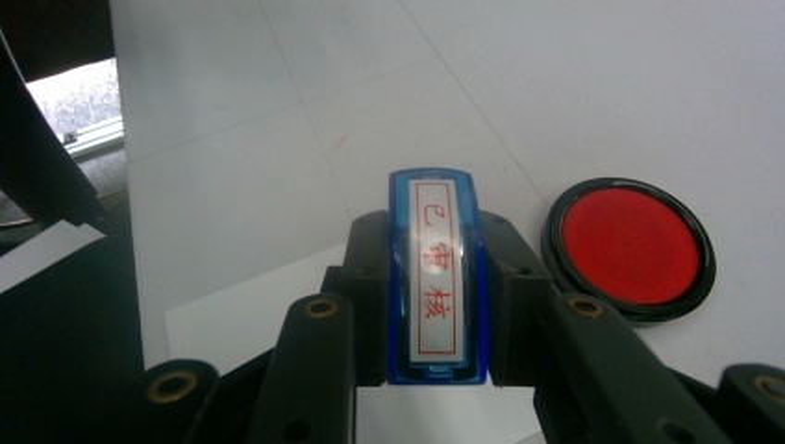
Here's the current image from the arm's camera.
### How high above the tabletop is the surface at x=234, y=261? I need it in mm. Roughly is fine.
0 mm

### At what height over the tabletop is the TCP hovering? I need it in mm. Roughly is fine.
73 mm

